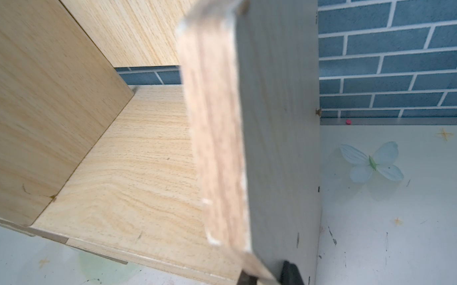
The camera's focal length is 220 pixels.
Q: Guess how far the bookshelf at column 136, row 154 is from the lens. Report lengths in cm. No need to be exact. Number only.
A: 21
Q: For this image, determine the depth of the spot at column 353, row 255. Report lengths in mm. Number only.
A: 313
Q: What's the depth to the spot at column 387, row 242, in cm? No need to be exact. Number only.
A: 31
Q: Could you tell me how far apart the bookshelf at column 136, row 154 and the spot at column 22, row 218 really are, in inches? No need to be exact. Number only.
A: 3
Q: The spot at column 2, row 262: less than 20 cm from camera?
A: no
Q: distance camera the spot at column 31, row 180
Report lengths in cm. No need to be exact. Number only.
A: 20
